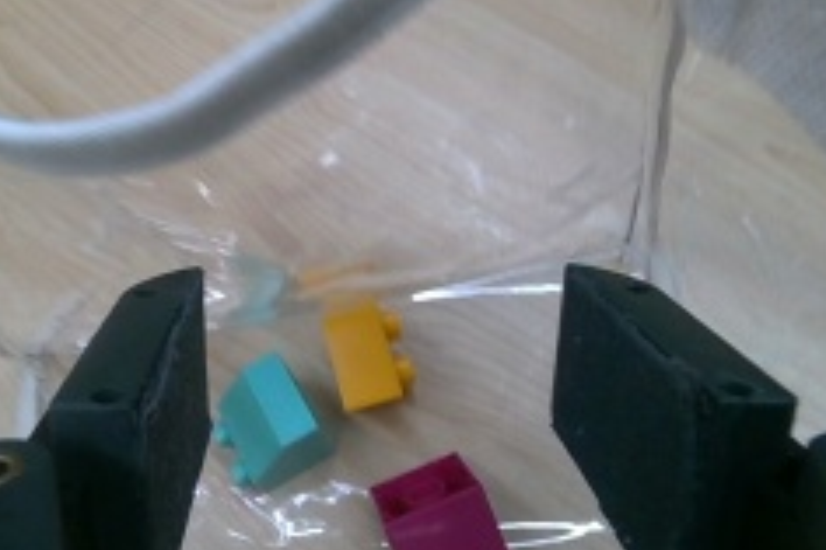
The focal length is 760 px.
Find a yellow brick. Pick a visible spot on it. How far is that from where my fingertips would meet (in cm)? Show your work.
Where the fingertips would meet: pixel (377, 314), depth ≈ 11.2 cm
Yellow brick: pixel (365, 359), depth ≈ 24.4 cm
Forward = object depth - fingertip depth = 24.4 - 11.2 = 13.2 cm
Right of the fingertips ≈ 0.7 cm
Down from the fingertips ≈ 2.2 cm
Straight-line distance = √(forward² + right² + down²) = √(13.2² + 0.7² + 2.2²) = 13.4 cm
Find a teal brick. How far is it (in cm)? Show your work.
Position in the image: (278, 418)
Opposite edges: (235, 380), (293, 476)
Span in pixels = √((293 - 235)² + (476 - 380)²) = 112 px
Actual span ≈ 3.8 cm
Depth = focal length · actual span / span in pixels = 760 · 3.8 / 112 = 25.8 cm
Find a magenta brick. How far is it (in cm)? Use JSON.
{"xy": [442, 530], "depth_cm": 22.2}
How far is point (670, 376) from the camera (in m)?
0.076
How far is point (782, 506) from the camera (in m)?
0.069
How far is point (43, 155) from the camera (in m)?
0.091
